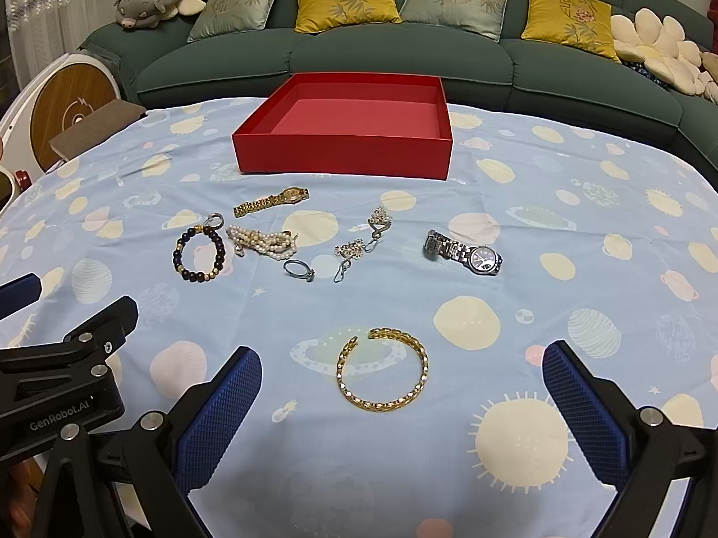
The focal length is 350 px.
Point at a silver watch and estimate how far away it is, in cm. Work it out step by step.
Position in the image: (463, 254)
Edge pixels: (424, 243), (500, 266)
Apparent span = sqrt((500 - 424)^2 + (266 - 243)^2) = 79 px
Physical span: about 6.6 cm
Depth = focal length * physical span / apparent span = 350 * 6.6 / 79 = 29.2 cm
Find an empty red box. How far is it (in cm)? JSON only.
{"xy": [343, 150], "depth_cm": 34.2}
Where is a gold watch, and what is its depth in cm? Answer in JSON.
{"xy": [273, 201], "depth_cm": 32.8}
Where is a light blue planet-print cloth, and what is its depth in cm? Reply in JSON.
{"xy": [567, 274], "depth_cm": 27.1}
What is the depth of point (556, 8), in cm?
105.8
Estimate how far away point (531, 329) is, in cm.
23.1
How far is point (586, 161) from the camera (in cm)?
42.3
